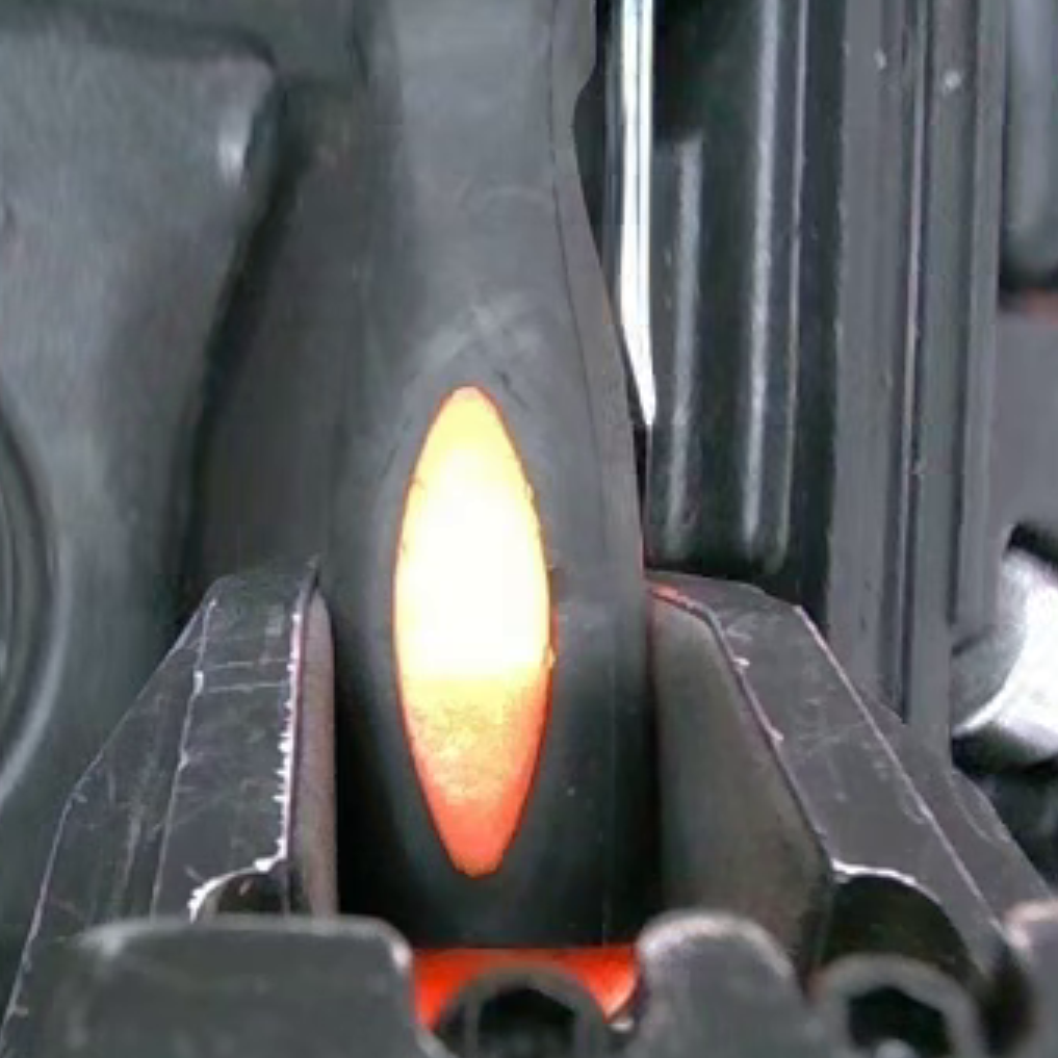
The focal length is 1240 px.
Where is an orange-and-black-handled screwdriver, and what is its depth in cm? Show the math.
Position in the image: (482, 550)
Edges: (346, 396), (624, 381)
Apparent size = sqrt((624 - 346)^2 + (396 - 381)^2) = 278 px
Actual size ≈ 1.9 cm
Depth = focal length * actual size / apparent size = 1240 * 1.9 / 278 = 8.5 cm
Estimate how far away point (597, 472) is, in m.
0.08
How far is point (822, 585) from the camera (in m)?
0.12
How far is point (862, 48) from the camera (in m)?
0.12
